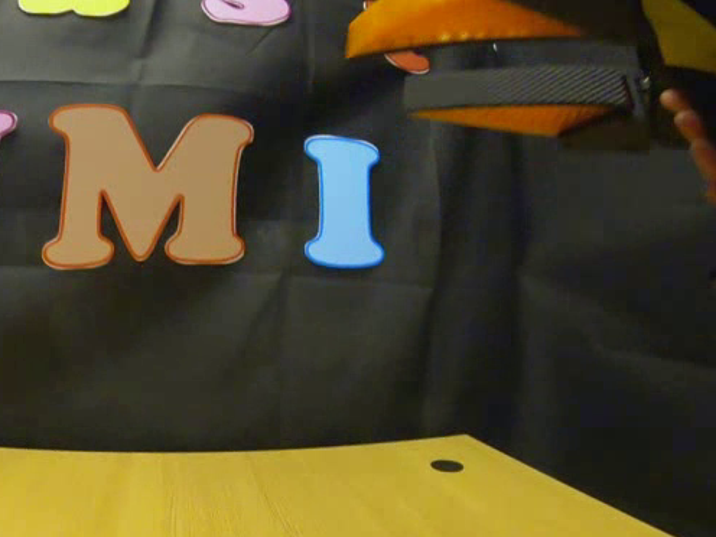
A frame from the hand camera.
- the surface at (101, 290) rearward offset from the surface at (214, 533): 9.5 inches
- camera-to-surface at (387, 465) distance: 24.6 inches
- larger camera distance the surface at (223, 67) or the surface at (384, 149): the surface at (384, 149)
- the surface at (393, 286) camera range: 33.3 inches
- distance the surface at (393, 286) to the surface at (214, 533): 22.8 inches
- the surface at (223, 67) / the surface at (384, 149) distance: 13.4 inches
